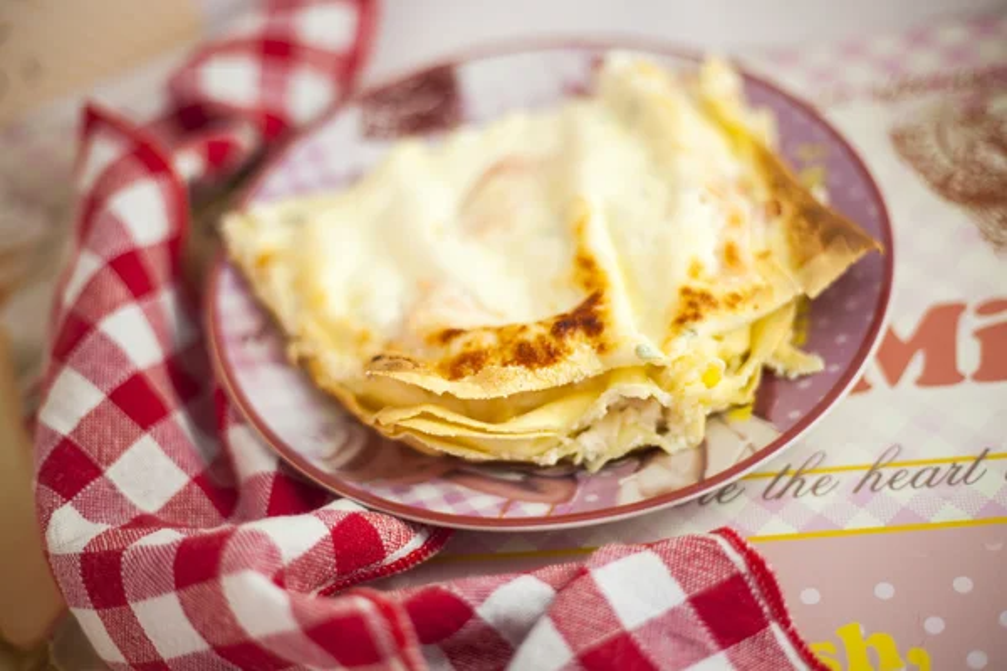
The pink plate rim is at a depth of 36 centimetres.
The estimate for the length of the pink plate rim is 20 centimetres.
